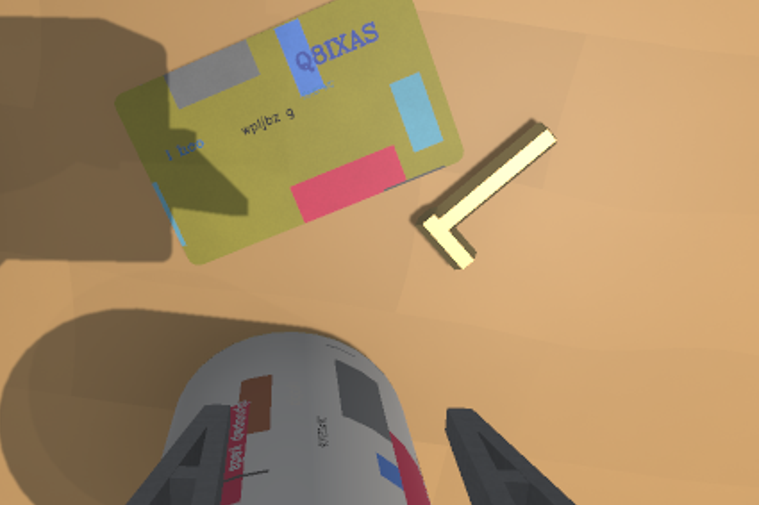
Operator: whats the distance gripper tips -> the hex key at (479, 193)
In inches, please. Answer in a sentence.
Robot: The straight-line distance between the gripper tips and the hex key at (479, 193) is 4.2 in.
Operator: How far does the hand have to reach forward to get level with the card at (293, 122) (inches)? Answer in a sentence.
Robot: The fingertips would draw even with the card at (293, 122) after a forward move of 4.0 in.
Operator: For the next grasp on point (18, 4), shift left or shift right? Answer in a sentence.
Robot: Point (18, 4) lies to the gripper's left.
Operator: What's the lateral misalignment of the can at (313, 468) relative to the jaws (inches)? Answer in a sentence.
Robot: The horizontal offset in the image from the tool tip to the can at (313, 468) is 0.1 in to the left.
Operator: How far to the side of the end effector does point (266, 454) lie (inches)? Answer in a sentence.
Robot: The lateral move that lines the hand up with point (266, 454) is 0.5 in to the left.
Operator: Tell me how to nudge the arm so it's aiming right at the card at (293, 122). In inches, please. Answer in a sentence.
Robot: The in-plane displacement between the gripper axis and the card at (293, 122) amounts to 0.2 in to the left and 1.4 in up.
